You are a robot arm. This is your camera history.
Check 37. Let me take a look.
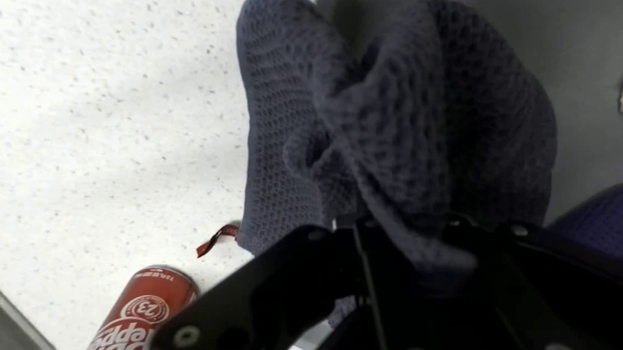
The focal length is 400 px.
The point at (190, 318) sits 8.9 centimeters from the camera.
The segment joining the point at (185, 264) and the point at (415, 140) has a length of 25.3 centimeters.
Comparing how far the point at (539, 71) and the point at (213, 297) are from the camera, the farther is the point at (539, 71).
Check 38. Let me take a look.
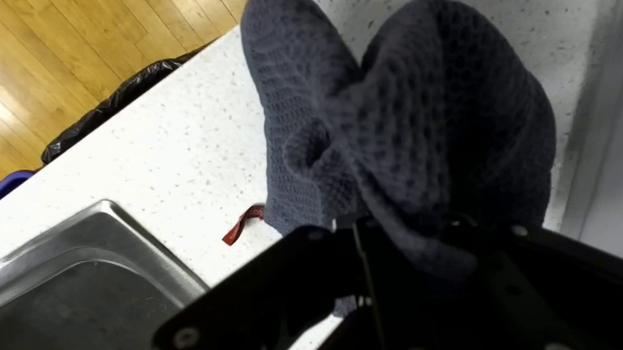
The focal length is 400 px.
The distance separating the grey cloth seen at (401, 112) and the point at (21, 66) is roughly 149.3 centimeters.
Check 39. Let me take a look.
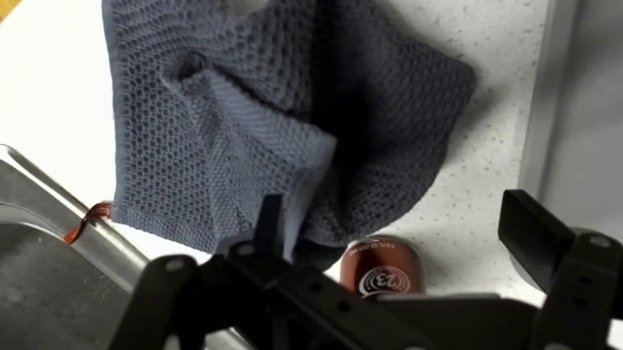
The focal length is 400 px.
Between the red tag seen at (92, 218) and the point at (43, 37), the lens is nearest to the point at (43, 37).
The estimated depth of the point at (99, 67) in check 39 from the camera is 22.9 centimeters.
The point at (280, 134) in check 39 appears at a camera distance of 16.2 centimeters.
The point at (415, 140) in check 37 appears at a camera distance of 11.3 centimeters.
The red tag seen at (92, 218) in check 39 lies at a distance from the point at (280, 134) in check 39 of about 20.3 centimeters.
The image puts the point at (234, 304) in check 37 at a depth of 9.3 centimeters.
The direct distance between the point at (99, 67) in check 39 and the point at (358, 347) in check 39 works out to 22.2 centimeters.
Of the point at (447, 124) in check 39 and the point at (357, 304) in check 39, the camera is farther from the point at (447, 124) in check 39.
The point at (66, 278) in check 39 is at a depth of 47.9 centimeters.
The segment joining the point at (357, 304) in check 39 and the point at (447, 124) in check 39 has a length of 13.0 centimeters.
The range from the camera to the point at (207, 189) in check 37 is 27.5 centimeters.
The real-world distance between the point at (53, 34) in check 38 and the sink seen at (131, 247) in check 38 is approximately 114.0 centimeters.
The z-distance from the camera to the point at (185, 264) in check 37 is 31.7 centimeters.
